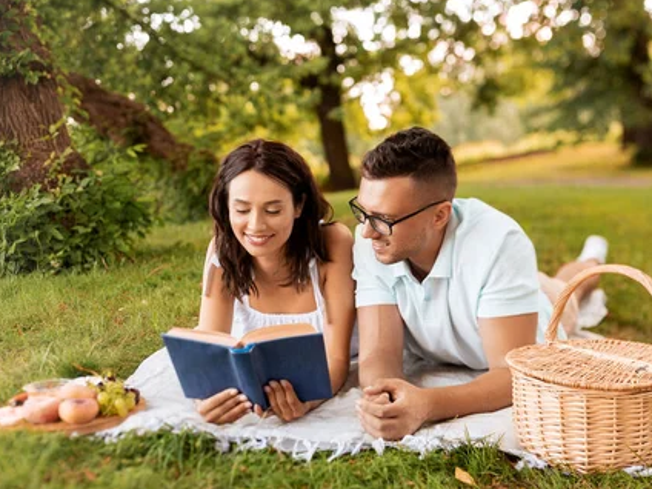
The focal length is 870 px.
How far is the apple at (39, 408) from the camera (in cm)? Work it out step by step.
Edge pixels: (23, 408), (58, 408)
Physical size ≈ 10.9 cm
Size in the image = 58 - 23 = 35 px
Distance from the camera = focal length * physical size / size in the image = 870 * 10.9 / 35 = 270.9 cm
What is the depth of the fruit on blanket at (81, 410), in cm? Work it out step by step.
Edge pixels: (58, 411), (98, 411)
Physical size ≈ 12.8 cm
Size in the image = 98 - 58 = 40 px
Distance from the camera = focal length * physical size / size in the image = 870 * 12.8 / 40 = 278.4 cm
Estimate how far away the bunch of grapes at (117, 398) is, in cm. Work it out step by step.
Edge pixels: (96, 396), (139, 396)
Physical size ≈ 14.7 cm
Size in the image = 139 - 96 = 43 px
Distance from the camera = focal length * physical size / size in the image = 870 * 14.7 / 43 = 297.4 cm
